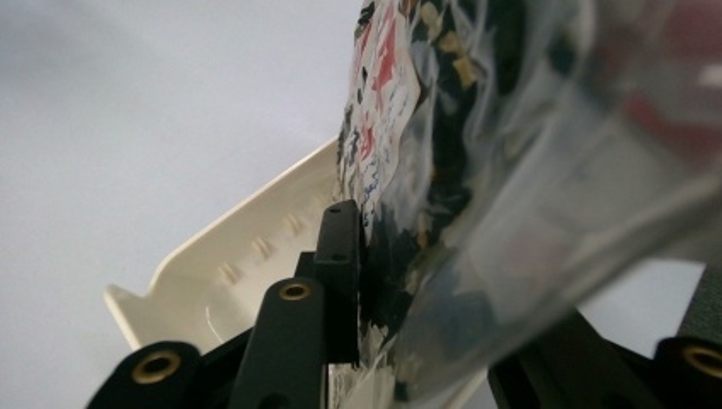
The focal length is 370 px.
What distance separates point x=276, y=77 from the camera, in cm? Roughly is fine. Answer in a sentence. Measured from the camera, point x=276, y=77 is 34 cm away.
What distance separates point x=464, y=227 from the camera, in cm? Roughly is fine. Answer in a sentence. Measured from the camera, point x=464, y=227 is 7 cm away.
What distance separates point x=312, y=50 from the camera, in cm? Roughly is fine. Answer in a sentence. Measured from the camera, point x=312, y=50 is 36 cm away.
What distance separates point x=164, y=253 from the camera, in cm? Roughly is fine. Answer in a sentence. Measured from the camera, point x=164, y=253 is 25 cm away.
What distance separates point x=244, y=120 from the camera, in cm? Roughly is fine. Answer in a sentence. Measured from the camera, point x=244, y=120 is 31 cm away.
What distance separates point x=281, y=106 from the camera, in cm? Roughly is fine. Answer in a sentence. Measured from the camera, point x=281, y=106 is 32 cm away.
